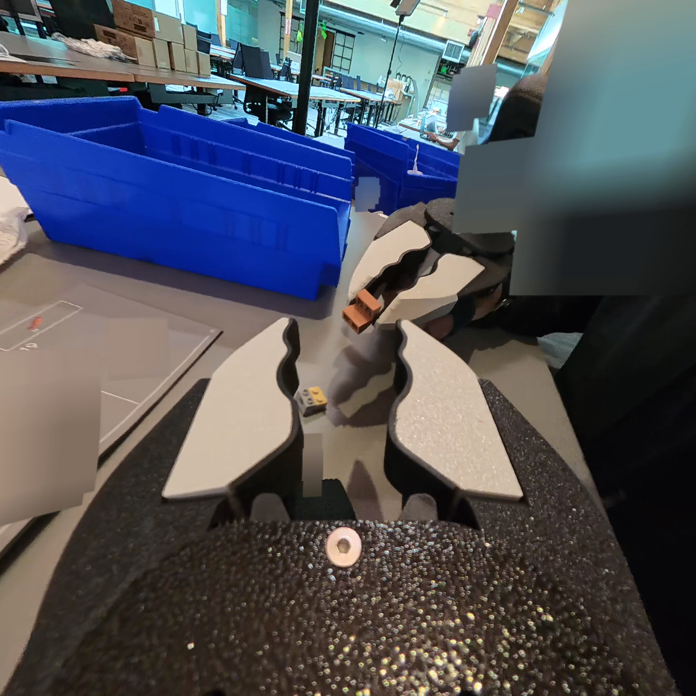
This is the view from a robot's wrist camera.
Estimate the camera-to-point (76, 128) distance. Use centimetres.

~29 cm

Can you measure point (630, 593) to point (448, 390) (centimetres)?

~5 cm

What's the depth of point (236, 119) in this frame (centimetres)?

~66 cm

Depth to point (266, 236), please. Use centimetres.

~26 cm

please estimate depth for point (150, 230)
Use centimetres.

~27 cm

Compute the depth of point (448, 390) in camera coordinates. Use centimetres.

~9 cm

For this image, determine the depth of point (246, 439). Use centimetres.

~7 cm

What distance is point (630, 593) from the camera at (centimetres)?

~5 cm

